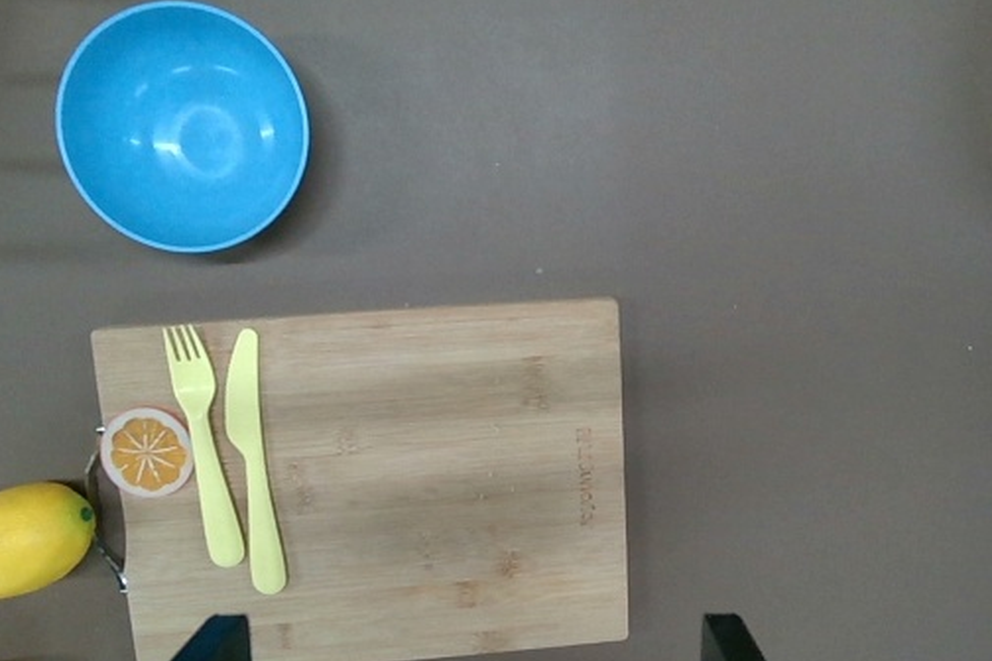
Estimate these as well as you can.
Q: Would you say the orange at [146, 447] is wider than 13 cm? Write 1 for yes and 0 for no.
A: 0
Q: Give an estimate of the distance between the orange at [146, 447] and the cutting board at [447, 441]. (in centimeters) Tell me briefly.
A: approx 19 cm
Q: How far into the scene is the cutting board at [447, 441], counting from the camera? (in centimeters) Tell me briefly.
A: Depth: 49 cm.
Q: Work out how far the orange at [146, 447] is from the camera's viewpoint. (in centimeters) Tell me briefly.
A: That's 47 cm.
